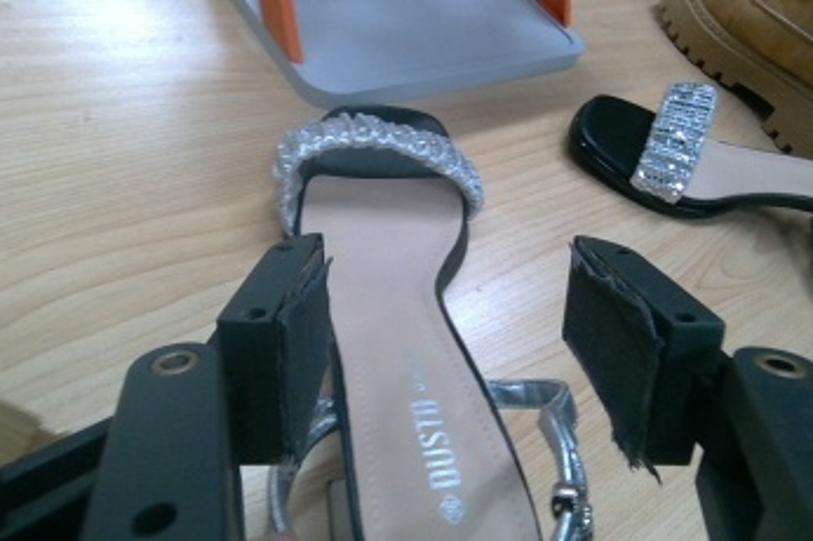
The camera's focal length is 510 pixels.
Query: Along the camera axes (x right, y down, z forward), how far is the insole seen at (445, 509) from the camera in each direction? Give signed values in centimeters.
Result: 0.8, 6.0, 13.6
